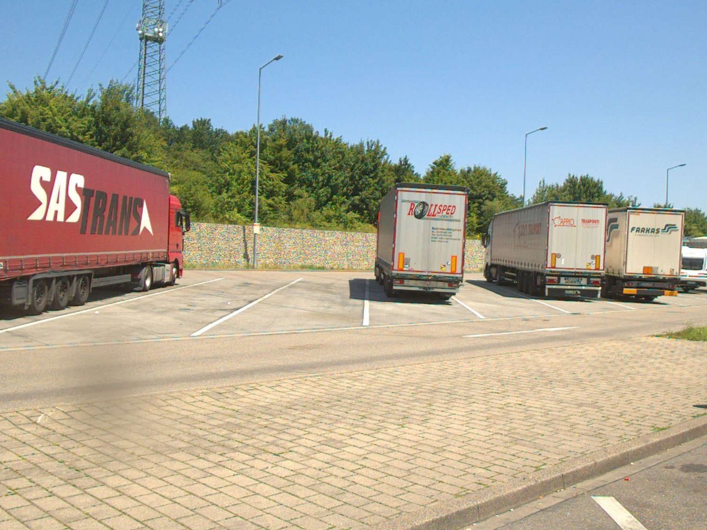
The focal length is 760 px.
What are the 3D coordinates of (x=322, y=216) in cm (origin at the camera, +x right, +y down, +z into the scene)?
(-231, -343, 5647)

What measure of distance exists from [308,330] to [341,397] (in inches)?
379

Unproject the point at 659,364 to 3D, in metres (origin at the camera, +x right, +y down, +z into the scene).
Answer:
(4.44, 1.39, 10.90)

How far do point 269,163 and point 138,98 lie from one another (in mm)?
11431

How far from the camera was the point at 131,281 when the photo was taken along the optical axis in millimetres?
25537

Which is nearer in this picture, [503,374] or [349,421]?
[349,421]

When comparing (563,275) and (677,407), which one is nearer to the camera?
(677,407)

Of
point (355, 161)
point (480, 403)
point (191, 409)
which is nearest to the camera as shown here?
point (191, 409)

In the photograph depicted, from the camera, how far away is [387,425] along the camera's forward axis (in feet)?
21.9

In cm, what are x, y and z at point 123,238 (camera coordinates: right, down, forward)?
(-696, -76, 2338)

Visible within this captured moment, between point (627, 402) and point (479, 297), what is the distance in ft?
77.2

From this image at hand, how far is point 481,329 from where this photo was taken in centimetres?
1789

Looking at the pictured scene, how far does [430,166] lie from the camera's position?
7086 cm

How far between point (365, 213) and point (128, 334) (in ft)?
146

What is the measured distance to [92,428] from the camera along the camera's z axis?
6.27 m

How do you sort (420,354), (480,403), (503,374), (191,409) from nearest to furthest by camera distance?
(191,409) → (480,403) → (503,374) → (420,354)

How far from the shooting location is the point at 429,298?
2929 cm

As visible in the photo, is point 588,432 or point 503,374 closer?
point 588,432

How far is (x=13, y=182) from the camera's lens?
1615 cm

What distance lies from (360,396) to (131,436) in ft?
8.69

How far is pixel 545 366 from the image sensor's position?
10.4 m

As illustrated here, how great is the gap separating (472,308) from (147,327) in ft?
40.4

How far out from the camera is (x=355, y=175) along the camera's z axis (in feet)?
195
